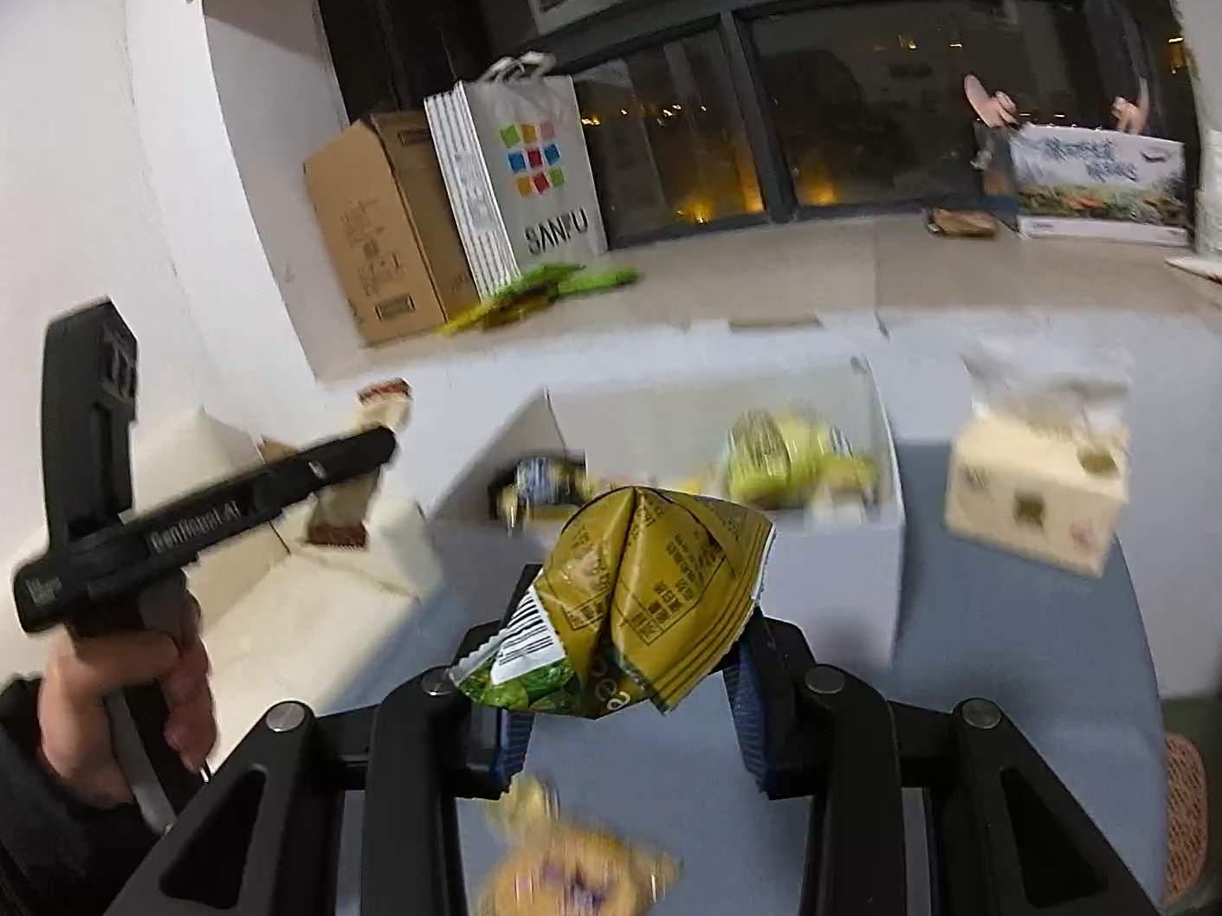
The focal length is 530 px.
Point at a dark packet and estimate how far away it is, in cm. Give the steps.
Position in the image: (543, 481)
Endpoints: (487, 506), (587, 473)
Size in the image = √((587 - 487)² + (506 - 473)²) = 105 px
True size ≈ 7.8 cm
Distance from the camera = focal length · true size / size in the image = 530 · 7.8 / 105 = 39.4 cm
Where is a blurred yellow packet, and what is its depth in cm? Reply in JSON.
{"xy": [569, 884], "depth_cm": 18.9}
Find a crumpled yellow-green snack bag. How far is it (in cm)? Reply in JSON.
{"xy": [656, 581], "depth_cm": 7.7}
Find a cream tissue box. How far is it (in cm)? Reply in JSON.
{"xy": [1037, 494], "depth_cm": 26.9}
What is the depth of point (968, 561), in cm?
31.3
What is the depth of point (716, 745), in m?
0.262
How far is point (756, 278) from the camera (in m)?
0.594
